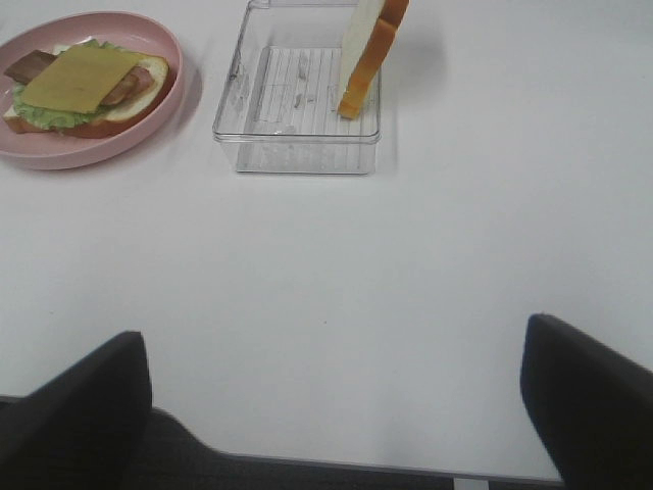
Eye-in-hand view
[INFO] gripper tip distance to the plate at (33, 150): 43.0 centimeters
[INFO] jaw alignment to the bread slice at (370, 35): right by 4.0 centimeters, up by 6.9 centimeters
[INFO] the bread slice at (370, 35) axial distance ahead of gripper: 31.1 centimeters
